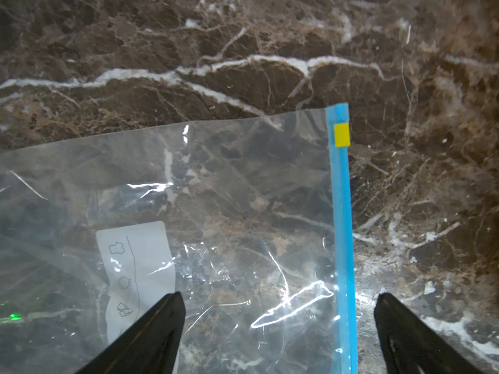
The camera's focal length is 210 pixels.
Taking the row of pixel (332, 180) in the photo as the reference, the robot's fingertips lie below it.
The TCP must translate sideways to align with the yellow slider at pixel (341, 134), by 1.6 in to the right.
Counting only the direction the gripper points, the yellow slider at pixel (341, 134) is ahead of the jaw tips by 2.8 in.
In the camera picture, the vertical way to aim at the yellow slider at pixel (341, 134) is up.
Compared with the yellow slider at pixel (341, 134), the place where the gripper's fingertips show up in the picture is lower.
